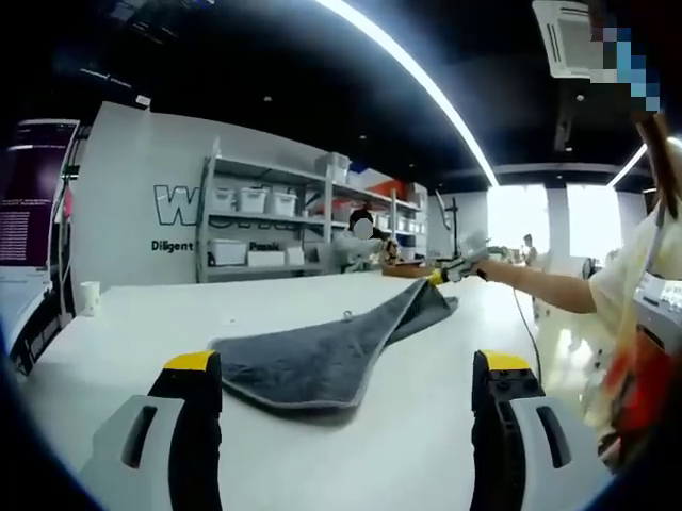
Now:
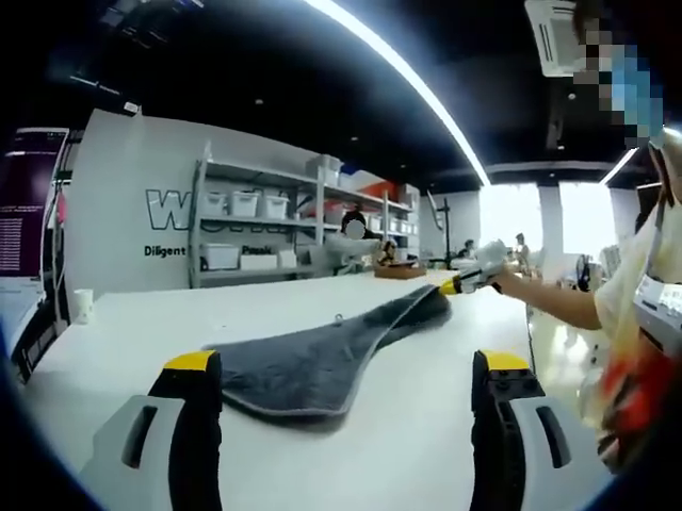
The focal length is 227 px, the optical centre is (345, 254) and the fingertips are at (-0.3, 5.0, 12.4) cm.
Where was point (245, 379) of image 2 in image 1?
[255, 373]
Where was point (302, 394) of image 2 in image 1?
[313, 388]
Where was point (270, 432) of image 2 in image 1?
[279, 426]
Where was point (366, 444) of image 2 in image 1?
[376, 438]
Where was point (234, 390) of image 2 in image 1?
[244, 383]
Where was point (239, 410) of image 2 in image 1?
[249, 403]
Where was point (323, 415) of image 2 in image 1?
[335, 408]
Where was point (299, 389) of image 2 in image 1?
[311, 382]
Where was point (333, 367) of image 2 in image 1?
[343, 362]
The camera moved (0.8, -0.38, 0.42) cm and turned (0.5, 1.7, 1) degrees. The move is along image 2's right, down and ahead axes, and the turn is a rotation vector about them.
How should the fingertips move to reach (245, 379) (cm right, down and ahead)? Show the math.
In image 1: (255, 373)
Lens distortion: too large to triangulate
Estimated depth: about 25.5 cm
Right of the camera: about -13.7 cm
Down from the camera: about 17.2 cm
From the fingertips = (right, down, depth) - fingertips = (-13.7, 17.2, 25.5) - (-0.3, 5.0, 12.4) = (-13.4, 12.2, 13.1) cm
Between the fingers? no
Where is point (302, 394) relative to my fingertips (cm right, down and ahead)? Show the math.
In image 1: (313, 388)
Lens distortion: too large to triangulate
Estimated depth: about 24.0 cm
Right of the camera: about -5.4 cm
Down from the camera: about 17.5 cm
From the fingertips = (right, down, depth) - fingertips = (-5.4, 17.5, 24.0) - (-0.3, 5.0, 12.4) = (-5.1, 12.5, 11.6) cm
Between the fingers? no
